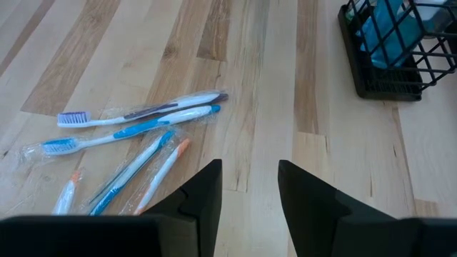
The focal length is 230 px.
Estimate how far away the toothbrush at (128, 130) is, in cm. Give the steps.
Physical size ≈ 18.4 cm
Opposite edges: (43, 150), (219, 110)
Size in the image = √((219 - 43)² + (150 - 110)²) = 180 px
Distance = focal length × physical size / size in the image = 230 × 18.4 / 180 = 23.5 cm
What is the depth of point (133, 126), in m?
0.252
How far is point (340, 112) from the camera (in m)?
0.283
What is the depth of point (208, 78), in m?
0.292
